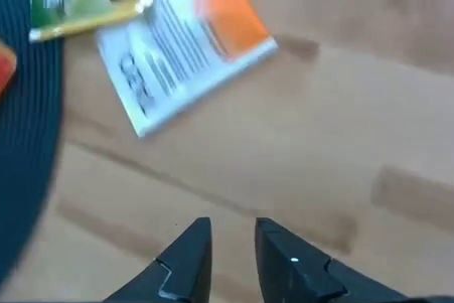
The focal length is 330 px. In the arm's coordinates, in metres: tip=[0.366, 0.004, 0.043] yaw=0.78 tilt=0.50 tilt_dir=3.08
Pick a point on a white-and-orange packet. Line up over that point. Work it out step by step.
White-and-orange packet: at (181, 52)
Going straight down, the gripper lands at: (266, 218)
Gap right in the image ≈ -0.042 m
Gap up in the image ≈ 0.084 m
Image right, in the arm's axes = (cos(yaw), sin(yaw)) = (cos(0.78), sin(0.78)) = (0.711, 0.703)
Image up, in the arm's axes = (-sin(yaw), cos(yaw)) = (-0.703, 0.711)
Move = gap right × image right + gap up × image up = -0.042 × (0.711, 0.703) + 0.084 × (-0.703, 0.711) = (-0.089, 0.030) m
New position = tip + move = (0.366, 0.004) + (-0.089, 0.030) = (0.277, 0.034) m
Distance to move = √((-0.089)² + 0.030²) = 0.094 m
Already lined up (within 0.02 m)? 0.094 ≥ 0.02, so no
